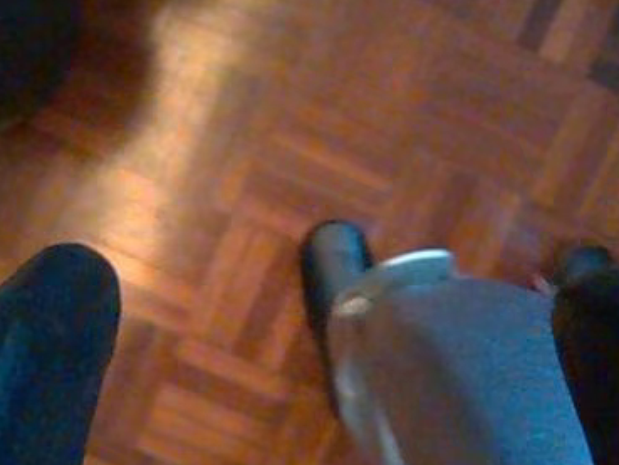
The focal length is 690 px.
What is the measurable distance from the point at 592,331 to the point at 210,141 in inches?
21.85

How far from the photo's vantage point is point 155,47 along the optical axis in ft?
2.011

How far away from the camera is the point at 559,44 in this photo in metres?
0.637

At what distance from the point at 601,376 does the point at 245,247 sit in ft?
1.804

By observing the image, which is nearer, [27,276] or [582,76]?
[27,276]

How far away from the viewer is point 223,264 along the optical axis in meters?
0.631

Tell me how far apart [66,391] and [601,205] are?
649mm

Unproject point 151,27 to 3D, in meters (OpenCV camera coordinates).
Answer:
(-0.141, -0.182, 0.611)

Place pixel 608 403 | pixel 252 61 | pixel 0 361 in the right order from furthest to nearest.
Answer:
pixel 252 61, pixel 608 403, pixel 0 361

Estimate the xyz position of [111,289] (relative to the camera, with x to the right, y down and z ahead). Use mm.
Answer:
(-28, 8, 95)

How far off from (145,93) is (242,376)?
27.5 centimetres

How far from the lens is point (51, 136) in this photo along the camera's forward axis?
612mm

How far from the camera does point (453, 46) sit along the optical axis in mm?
629

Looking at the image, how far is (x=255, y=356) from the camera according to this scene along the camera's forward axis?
639mm

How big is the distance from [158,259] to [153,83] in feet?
0.522

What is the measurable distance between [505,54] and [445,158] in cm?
10.8

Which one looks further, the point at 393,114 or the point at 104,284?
the point at 393,114

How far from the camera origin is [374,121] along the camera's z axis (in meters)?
0.631

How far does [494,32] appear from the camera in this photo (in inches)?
24.83

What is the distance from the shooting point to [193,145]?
62.2 cm

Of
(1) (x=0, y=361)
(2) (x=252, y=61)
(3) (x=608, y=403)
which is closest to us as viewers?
(1) (x=0, y=361)

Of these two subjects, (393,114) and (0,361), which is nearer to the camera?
(0,361)

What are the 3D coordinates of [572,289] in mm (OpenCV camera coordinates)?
(38, 8, 100)
